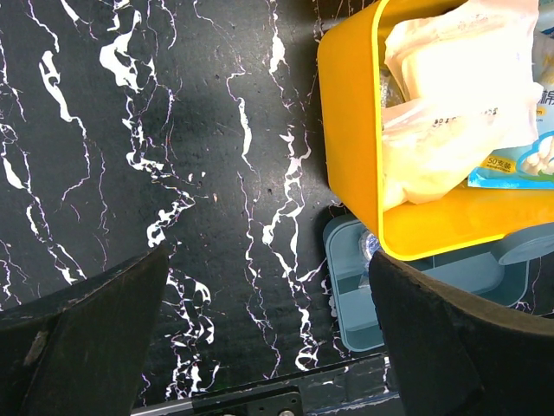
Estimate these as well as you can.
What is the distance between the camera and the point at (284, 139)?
30.4 cm
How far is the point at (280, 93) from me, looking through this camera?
29.0 cm
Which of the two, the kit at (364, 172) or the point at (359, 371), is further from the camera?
the point at (359, 371)
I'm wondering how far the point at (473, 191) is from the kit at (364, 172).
14.0 cm
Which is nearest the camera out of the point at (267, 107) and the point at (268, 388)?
the point at (267, 107)
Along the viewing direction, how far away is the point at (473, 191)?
29.5 cm
